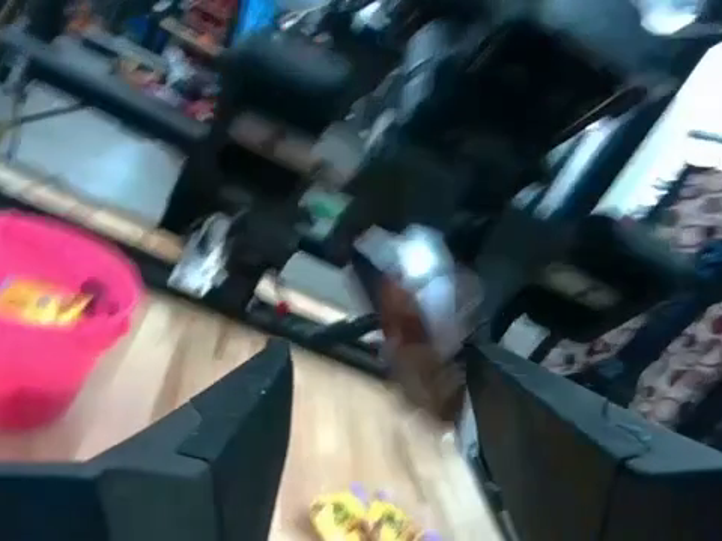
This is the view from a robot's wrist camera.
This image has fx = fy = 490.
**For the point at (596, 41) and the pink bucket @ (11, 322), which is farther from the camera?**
the pink bucket @ (11, 322)

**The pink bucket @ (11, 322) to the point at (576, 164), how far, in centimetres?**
about 64.4 centimetres

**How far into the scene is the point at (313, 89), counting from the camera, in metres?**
about 0.161 metres

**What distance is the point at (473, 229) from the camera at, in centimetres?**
about 18.0 centimetres

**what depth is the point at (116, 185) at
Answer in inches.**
about 114.7 inches

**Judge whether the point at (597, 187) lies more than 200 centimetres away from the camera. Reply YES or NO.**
NO

